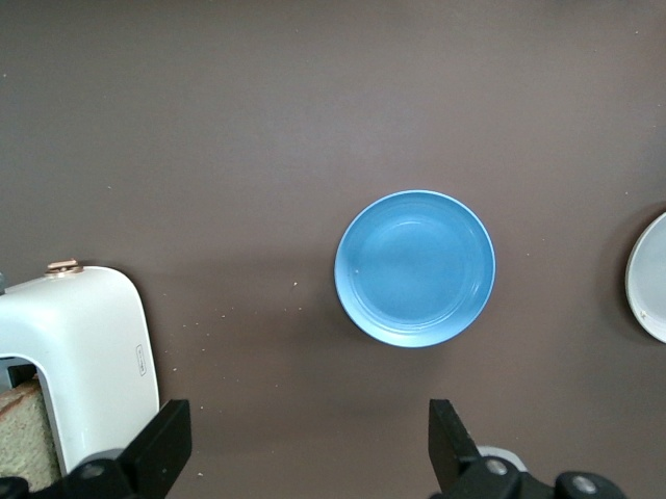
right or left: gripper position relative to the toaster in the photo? right
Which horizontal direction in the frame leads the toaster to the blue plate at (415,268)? right
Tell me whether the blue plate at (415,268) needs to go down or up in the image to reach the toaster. down
